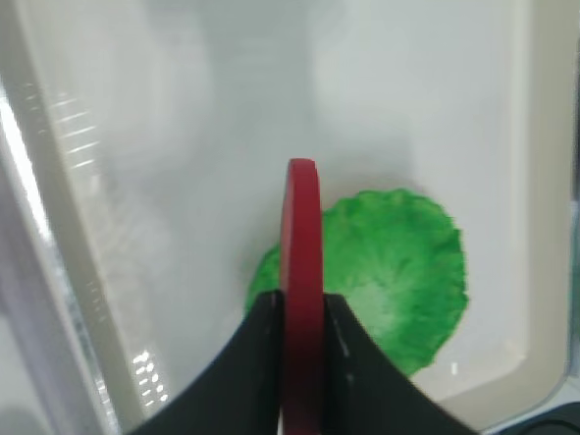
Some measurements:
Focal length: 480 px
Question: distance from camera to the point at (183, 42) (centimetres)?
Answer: 20.6

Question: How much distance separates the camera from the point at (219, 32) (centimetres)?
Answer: 20.8

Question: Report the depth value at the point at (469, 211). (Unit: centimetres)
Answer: 26.7

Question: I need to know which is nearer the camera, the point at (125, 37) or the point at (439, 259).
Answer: point at (125, 37)

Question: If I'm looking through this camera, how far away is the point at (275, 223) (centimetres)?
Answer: 24.1

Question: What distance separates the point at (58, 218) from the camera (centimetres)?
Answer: 21.6

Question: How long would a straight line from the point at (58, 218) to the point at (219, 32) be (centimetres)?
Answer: 10.8

